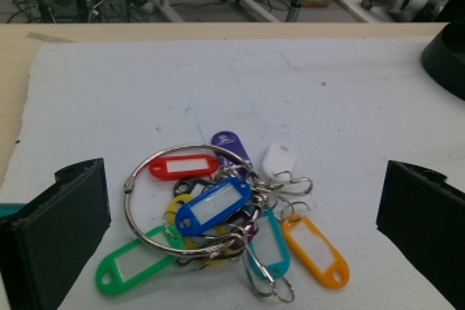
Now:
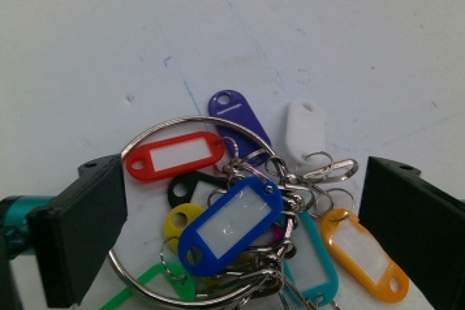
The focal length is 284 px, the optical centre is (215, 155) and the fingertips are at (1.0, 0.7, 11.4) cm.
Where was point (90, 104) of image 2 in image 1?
[131, 130]
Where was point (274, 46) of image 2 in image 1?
[265, 108]
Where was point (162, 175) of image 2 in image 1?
[172, 175]
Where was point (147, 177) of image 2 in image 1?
[162, 176]
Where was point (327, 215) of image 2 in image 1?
[288, 217]
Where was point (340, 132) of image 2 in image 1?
[307, 168]
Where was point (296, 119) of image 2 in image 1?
[273, 153]
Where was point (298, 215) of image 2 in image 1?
[265, 211]
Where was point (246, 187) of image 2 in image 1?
[228, 183]
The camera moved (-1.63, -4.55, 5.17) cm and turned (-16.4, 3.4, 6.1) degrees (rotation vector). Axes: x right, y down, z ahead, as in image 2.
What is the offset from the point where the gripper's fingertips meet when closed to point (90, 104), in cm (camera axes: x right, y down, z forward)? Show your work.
In image 1: (131, 130)
Lens distortion: small
Corrected for the turn = (131, 130) rotated by (16.4, -3.4, -6.1) degrees = (99, 53)
Parallax in y = 53 - 104 = -51 px
Pixels from centre = 53 - 155 = -102 px
Depth = (focal length * move down - pixels from centre * move ahead) / parallax = (284 * (-4.55) - (-102) * 5.17) / (-51) = (-1292.2 - (-527.34)) / (-51) = -764.86 / (-51) = 15.0 cm
Right of the camera = (x - centre x) * depth / focal length = (90 - 215) * 15.0 / 284 = -6.6 cm
Down from the camera = (y - centre y) * depth / focal length = (104 - 155) * 15.0 / 284 = -2.7 cm
Offset = (right, down, depth) - fingertips = (-6.6, -2.7, 15.0) - (1.0, 0.7, 11.4) = (-7.6, -3.4, 3.6) cm
Between the fingers? no
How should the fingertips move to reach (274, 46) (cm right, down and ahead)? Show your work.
In image 1: (265, 108)
Lens distortion: small
Corrected for the turn = (265, 108) rotated by (16.4, -3.4, -6.1) degrees = (241, 14)
Parallax in x = 241 - 274 = -33 px
Pixels from centre = 241 - 215 = 26 px
Depth = (focal length * move right - pixels from centre * move ahead) / parallax = (284 * (-1.63) - 26 * 5.17) / (-33) = (-462.92 - 134.42) / (-33) = -597.34 / (-33) = 18.1 cm
Right of the camera = (x - centre x) * depth / focal length = (274 - 215) * 18.1 / 284 = 3.8 cm
Down from the camera = (y - centre y) * depth / focal length = (46 - 155) * 18.1 / 284 = -6.9 cm
Offset = (right, down, depth) - fingertips = (3.8, -6.9, 18.1) - (1.0, 0.7, 11.4) = (2.8, -7.6, 6.7) cm
Between the fingers? no
